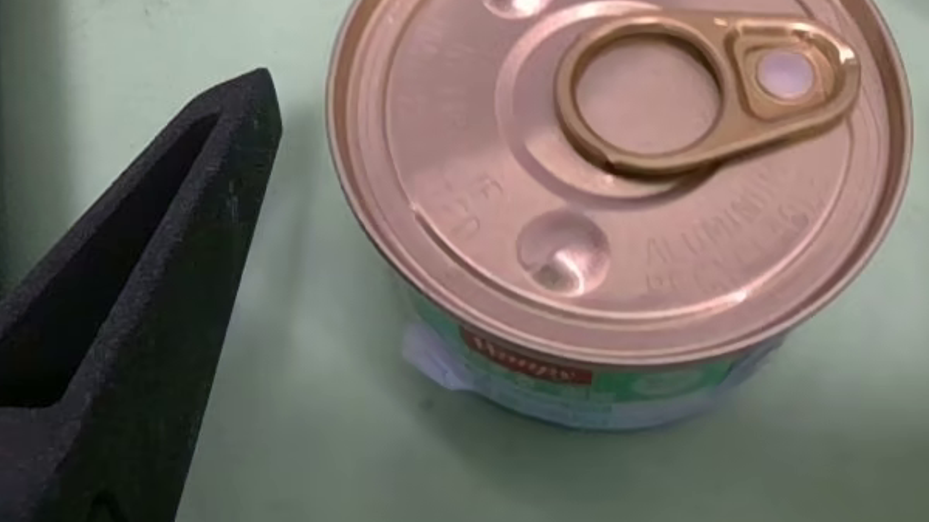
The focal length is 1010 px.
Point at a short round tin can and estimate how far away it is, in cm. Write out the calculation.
Pixel: (621, 127)
Endpoints: (369, 236), (890, 37)
Apparent size = √((890 - 369)² + (236 - 37)²) = 558 px
Real size ≈ 6.5 cm
Distance from the camera = focal length · real size / apparent size = 1010 · 6.5 / 558 = 11.8 cm
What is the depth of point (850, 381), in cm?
13.6
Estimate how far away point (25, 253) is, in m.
0.14
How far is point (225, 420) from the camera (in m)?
0.13
